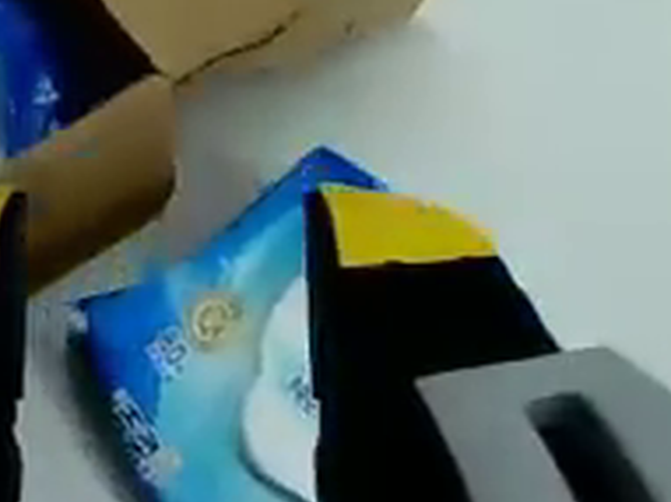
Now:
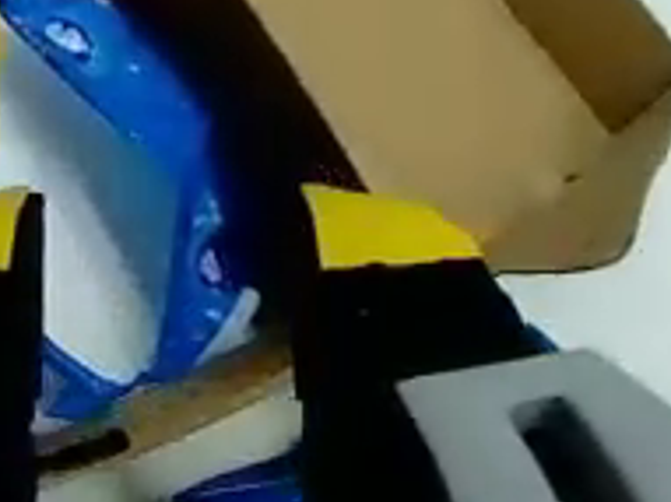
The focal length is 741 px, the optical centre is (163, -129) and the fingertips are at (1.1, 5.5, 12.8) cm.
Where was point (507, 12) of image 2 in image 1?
out of view
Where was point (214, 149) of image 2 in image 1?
[41, 39]
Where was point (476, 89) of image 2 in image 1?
out of view
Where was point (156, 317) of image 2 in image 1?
[9, 152]
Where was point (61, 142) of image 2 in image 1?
out of view
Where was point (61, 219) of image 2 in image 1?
out of view
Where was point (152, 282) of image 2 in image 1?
out of view
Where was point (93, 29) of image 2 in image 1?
out of view
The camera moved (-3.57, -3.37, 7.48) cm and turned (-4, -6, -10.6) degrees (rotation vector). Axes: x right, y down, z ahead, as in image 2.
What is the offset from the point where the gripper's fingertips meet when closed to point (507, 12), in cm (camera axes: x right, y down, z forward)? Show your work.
Match in image 1: out of view, so can't triangulate
Estimated depth ≈ 25.0 cm
Right of the camera ≈ 12.7 cm
Down from the camera ≈ 5.2 cm
From the fingertips = (right, down, depth) − fingertips = (12.7, 5.2, 25.0) − (1.1, 5.5, 12.8) = (11.6, -0.3, 12.2) cm
Is that point where the fingertips would close? no
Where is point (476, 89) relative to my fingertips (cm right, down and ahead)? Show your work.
Match in image 1: out of view, so can't triangulate
Estimated depth ≈ 19.0 cm
Right of the camera ≈ 8.8 cm
Down from the camera ≈ 6.2 cm
From the fingertips = (right, down, depth) − fingertips = (8.8, 6.2, 19.0) − (1.1, 5.5, 12.8) = (7.7, 0.7, 6.2) cm
Is that point where the fingertips would close? no
